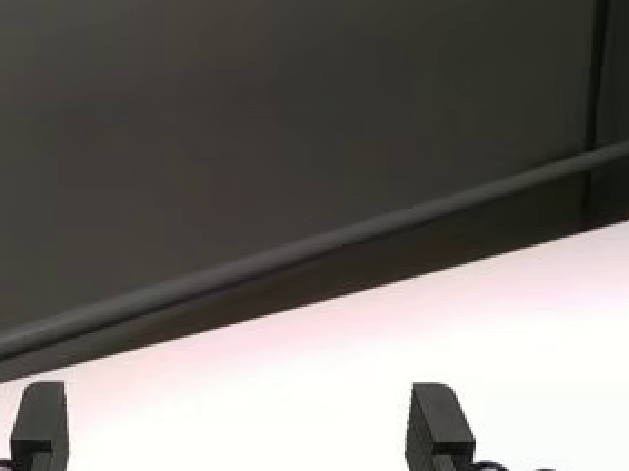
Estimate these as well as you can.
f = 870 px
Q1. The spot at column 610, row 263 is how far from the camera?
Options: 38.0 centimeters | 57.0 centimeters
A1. 57.0 centimeters

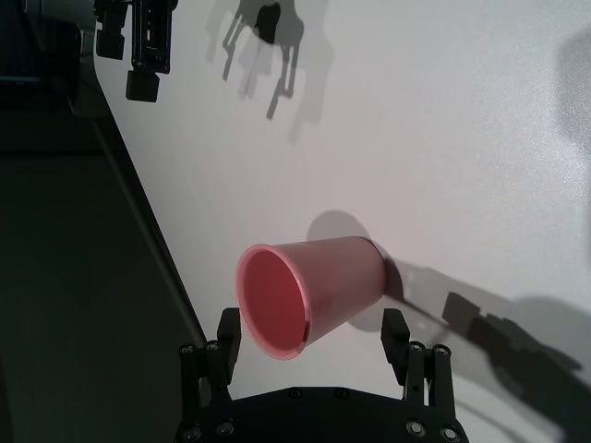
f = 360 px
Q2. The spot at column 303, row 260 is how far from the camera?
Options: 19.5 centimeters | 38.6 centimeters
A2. 19.5 centimeters

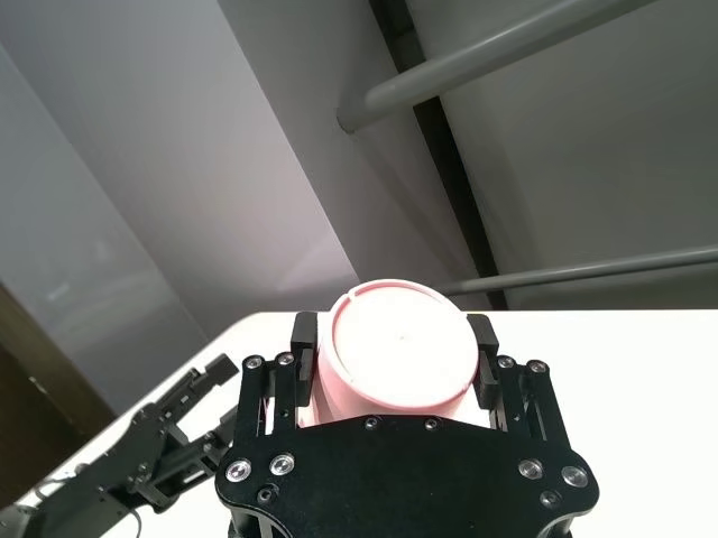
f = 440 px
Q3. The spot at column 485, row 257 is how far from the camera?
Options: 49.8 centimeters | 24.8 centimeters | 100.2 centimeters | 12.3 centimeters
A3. 100.2 centimeters

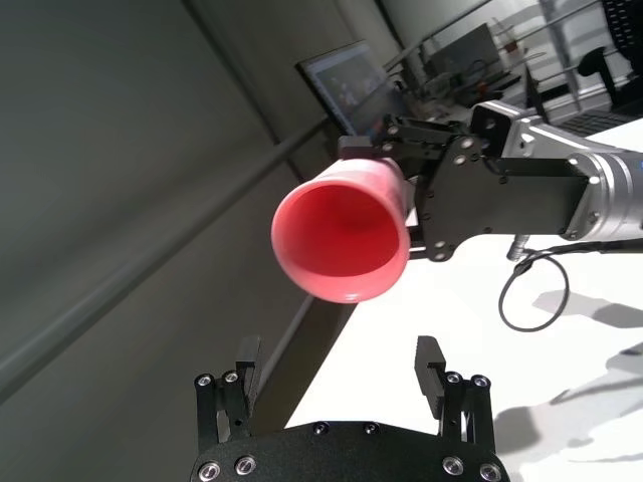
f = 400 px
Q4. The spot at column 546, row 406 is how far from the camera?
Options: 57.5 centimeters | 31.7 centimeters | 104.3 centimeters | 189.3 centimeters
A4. 31.7 centimeters

